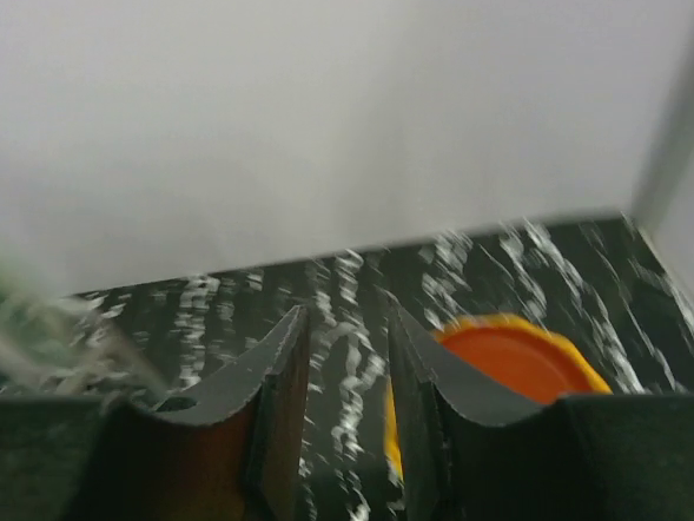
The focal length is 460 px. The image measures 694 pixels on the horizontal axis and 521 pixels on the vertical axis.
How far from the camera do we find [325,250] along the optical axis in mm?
651

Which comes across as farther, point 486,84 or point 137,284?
point 137,284

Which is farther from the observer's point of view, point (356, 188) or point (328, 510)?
point (356, 188)

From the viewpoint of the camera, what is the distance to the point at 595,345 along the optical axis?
0.492 m

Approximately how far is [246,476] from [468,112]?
49.6 centimetres

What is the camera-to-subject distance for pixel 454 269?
598 millimetres

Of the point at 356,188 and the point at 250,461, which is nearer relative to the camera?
the point at 250,461

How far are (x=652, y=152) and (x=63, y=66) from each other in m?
0.651

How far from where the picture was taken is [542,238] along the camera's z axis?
0.606 metres

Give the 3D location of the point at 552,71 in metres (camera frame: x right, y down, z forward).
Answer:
(0.211, -0.195, 0.468)

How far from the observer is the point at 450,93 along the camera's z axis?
482 millimetres

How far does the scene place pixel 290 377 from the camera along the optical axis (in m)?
0.105

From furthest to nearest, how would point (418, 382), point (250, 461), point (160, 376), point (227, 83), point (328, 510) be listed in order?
point (160, 376), point (227, 83), point (328, 510), point (418, 382), point (250, 461)

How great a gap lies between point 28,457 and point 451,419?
0.164ft

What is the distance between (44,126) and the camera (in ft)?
1.598

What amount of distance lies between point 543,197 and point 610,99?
0.464 feet

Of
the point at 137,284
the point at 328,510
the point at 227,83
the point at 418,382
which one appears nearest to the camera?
the point at 418,382

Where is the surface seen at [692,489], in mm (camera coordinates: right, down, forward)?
(22, 15, 29)

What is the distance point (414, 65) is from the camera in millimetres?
458

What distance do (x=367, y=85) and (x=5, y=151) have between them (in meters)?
0.403

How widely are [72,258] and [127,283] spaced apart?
80 mm

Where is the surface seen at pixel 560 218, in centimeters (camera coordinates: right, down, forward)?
(29.2, -5.7, 62.4)

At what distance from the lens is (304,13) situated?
417mm
